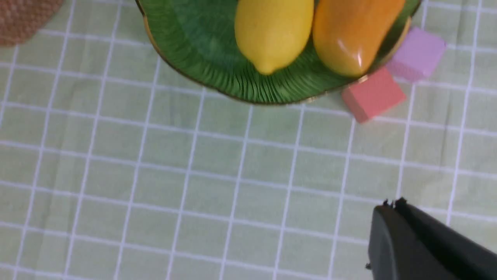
Q: From the camera's view, to reach the lemon at (273,21), which way must the pink foam cube at (413,63) travel horizontally?
A) right B) left
A: B)
Q: In this image, would the green plate at (188,24) be right or left of the lemon at (273,21)?
A) right B) left
A: B)
Q: is the pink foam cube at (413,63) too wide for a gripper opening of 0.06 metres?
A) No B) Yes
A: A)
